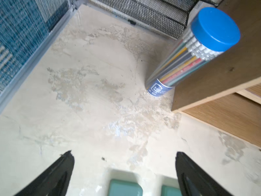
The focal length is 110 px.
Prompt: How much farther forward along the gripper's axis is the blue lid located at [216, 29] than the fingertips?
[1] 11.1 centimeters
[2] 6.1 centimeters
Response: [1] 11.1 centimeters

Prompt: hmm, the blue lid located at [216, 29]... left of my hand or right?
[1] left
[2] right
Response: [2] right

